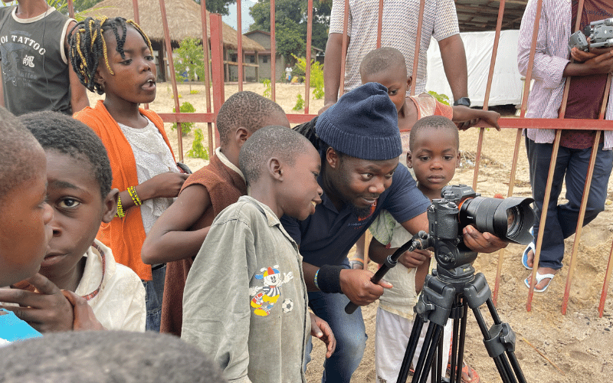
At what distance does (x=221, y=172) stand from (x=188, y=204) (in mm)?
199

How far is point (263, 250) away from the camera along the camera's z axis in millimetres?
1308

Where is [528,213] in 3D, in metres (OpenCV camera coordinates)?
(0.76, 0.08, 1.42)

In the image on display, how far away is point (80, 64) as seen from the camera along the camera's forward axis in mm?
1998

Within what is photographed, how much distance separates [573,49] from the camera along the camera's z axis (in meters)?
2.73

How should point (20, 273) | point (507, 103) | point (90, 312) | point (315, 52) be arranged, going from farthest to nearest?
point (315, 52) → point (507, 103) → point (90, 312) → point (20, 273)

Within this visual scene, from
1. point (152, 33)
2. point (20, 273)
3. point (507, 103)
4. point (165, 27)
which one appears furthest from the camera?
point (152, 33)

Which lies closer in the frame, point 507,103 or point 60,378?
point 60,378

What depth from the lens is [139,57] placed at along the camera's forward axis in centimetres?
200

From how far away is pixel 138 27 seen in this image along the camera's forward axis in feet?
6.89

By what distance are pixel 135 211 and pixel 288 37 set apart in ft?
108

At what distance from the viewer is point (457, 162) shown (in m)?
2.39

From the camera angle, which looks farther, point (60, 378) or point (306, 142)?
point (306, 142)

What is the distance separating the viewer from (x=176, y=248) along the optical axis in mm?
1483

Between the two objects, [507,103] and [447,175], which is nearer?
[447,175]

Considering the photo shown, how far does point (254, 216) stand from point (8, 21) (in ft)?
7.25

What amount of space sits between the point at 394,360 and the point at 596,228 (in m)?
3.06

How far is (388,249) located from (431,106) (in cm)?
97

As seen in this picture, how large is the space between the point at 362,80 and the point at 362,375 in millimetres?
1790

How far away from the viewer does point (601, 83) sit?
9.36 ft

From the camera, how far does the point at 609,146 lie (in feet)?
9.45

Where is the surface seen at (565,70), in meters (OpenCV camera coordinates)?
(1.76, -0.83, 2.82)

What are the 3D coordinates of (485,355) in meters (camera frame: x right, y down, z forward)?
(1.18, 1.07, 2.71)
